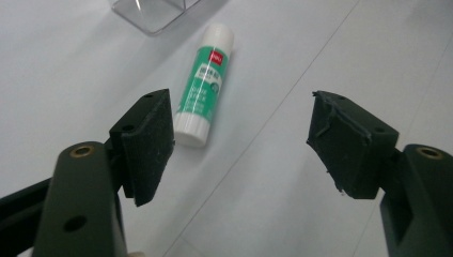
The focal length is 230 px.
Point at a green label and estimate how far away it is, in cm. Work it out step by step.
Position in the image: (199, 100)
Edges: (189, 77), (221, 88)
Apparent size = √((221 − 189)² + (88 − 77)²) = 34 px
Physical size ≈ 2.3 cm
Distance from the camera = focal length × physical size / apparent size = 230 × 2.3 / 34 = 15.6 cm
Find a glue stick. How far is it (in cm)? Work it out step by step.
Position in the image: (193, 115)
Edges: (188, 80), (220, 89)
Apparent size = √((220 − 188)² + (89 − 80)²) = 33 px
Physical size ≈ 2.3 cm
Distance from the camera = focal length × physical size / apparent size = 230 × 2.3 / 33 = 16.0 cm
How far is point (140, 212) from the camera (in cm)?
14.6
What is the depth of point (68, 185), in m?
0.061
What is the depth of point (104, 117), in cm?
17.2
